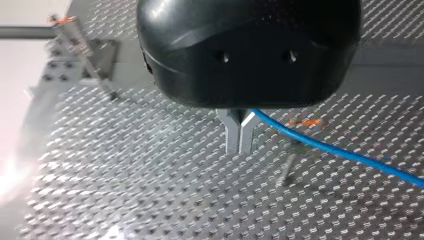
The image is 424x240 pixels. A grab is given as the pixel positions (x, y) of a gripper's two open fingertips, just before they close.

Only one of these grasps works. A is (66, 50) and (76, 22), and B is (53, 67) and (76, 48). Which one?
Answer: A

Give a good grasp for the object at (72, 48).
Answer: [[61, 45], [83, 27]]

